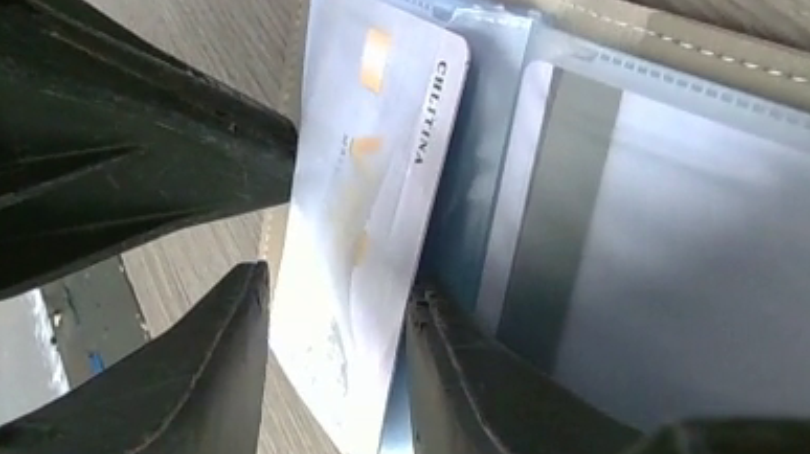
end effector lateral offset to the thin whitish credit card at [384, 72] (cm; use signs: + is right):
+1
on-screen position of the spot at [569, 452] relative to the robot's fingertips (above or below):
below
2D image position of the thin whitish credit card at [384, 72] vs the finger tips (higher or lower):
higher
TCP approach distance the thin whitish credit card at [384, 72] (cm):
3
